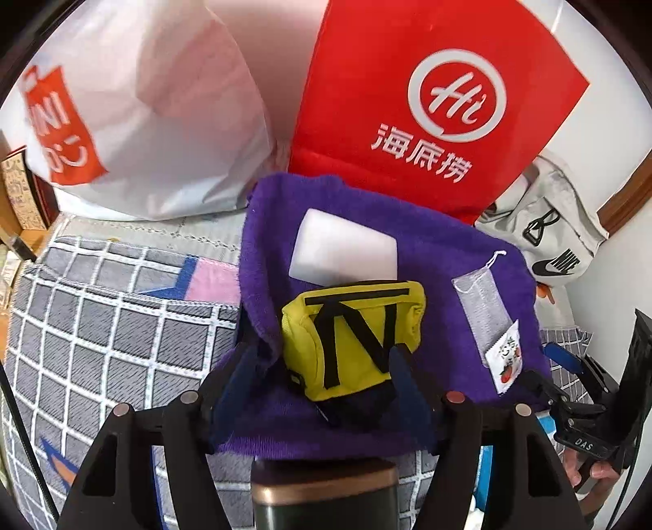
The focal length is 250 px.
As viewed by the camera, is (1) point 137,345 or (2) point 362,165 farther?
(2) point 362,165

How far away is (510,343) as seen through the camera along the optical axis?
21.4 centimetres

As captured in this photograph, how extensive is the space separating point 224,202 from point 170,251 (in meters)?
0.06

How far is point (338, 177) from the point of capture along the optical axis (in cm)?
21.1

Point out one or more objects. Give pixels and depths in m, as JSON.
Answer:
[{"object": "red paper bag", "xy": [428, 102], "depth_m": 0.142}, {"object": "white plastic bag", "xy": [143, 114], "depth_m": 0.079}, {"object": "purple towel", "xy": [408, 245], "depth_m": 0.247}, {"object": "white foam block", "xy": [342, 257], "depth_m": 0.179}]

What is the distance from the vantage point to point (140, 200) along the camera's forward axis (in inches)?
5.77

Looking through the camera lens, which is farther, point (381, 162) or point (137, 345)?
point (381, 162)

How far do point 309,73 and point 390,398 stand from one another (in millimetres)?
255

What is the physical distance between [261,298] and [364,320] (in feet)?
0.22

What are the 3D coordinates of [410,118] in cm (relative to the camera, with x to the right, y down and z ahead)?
(7.1, -13.1, 15.8)

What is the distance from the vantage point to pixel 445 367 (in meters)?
0.20

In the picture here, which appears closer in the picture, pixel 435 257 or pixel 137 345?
pixel 137 345

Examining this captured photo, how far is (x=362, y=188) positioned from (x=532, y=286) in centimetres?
26.2

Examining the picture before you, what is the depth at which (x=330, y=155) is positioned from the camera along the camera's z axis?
0.21 m

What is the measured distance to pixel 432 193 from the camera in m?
0.23

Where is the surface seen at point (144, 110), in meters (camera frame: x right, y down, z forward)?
(-0.088, -0.086, 0.078)

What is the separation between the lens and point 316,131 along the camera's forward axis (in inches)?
7.29

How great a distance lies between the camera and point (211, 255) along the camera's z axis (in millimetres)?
193
